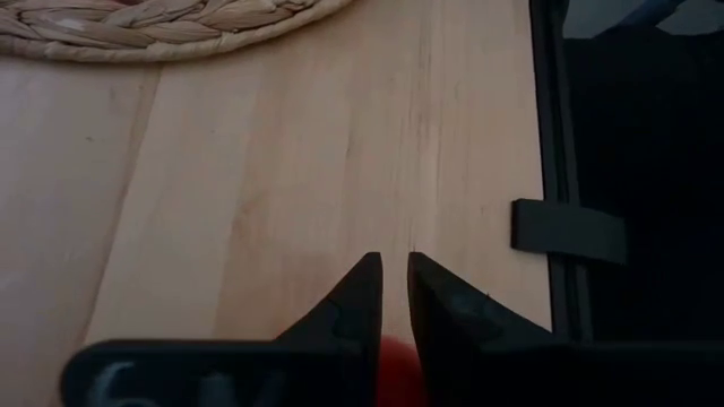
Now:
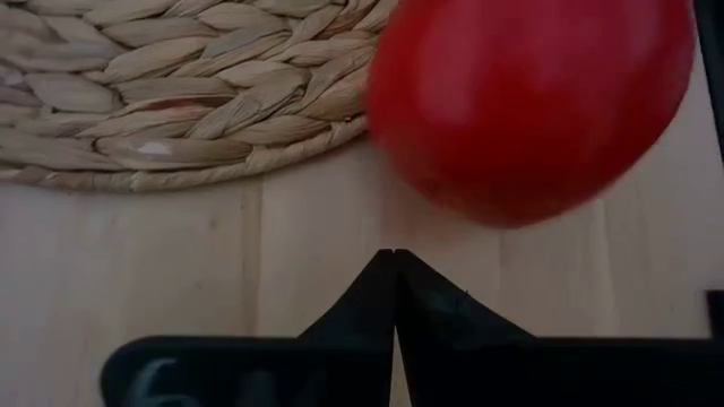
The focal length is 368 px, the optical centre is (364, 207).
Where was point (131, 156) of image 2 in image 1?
[49, 27]
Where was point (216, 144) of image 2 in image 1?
[124, 31]
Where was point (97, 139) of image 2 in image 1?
[23, 11]
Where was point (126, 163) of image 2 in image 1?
[43, 32]
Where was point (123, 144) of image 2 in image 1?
[45, 16]
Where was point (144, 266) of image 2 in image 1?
[46, 116]
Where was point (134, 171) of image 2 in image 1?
[49, 40]
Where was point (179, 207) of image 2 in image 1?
[86, 77]
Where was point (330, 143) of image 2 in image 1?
[218, 47]
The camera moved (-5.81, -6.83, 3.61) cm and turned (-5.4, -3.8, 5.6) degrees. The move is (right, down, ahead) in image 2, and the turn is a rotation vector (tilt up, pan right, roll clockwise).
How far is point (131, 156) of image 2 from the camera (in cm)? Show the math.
Match in image 1: (49, 27)
Lens distortion: small
Without the rotation = (49, 27) rotated by (5.4, 3.8, -5.6) degrees = (59, 24)
Parallax in y = 24 - 156 = -132 px
Pixels from centre = 24 - 207 = -183 px
Depth = (focal length * move down - pixels from centre * move ahead) / parallax = (368 * (-6.83) - (-183) * 3.61) / (-132) = (-2513.44 - (-660.63)) / (-132) = -1852.81 / (-132) = 14.0 cm
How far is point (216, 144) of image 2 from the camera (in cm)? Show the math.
Match in image 1: (124, 31)
Lens distortion: small
Without the rotation = (124, 31) rotated by (5.4, 3.8, -5.6) degrees = (130, 19)
Parallax in y = 19 - 144 = -125 px
Pixels from centre = 19 - 207 = -188 px
Depth = (focal length * move down - pixels from centre * move ahead) / parallax = (368 * (-6.83) - (-188) * 3.61) / (-125) = (-2513.44 - (-678.68)) / (-125) = -1834.76 / (-125) = 14.7 cm
